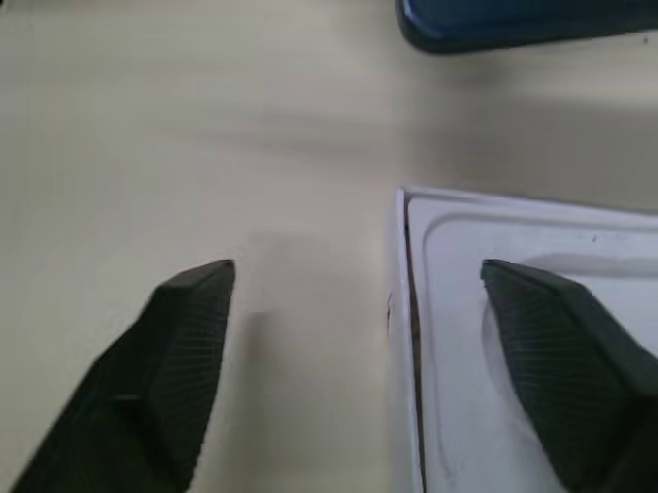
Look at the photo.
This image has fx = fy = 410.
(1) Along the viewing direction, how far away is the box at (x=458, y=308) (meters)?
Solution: 0.114 m
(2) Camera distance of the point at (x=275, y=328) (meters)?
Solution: 0.116 m
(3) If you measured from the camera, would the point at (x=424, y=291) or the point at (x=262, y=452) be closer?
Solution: the point at (x=262, y=452)
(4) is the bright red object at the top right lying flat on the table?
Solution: it's dark blue, not red
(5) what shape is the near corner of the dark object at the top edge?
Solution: rounded
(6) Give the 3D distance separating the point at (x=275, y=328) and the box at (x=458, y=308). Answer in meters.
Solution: 0.052 m
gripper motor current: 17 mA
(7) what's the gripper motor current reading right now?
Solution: 17 mA
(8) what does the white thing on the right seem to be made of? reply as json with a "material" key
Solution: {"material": "plastic"}
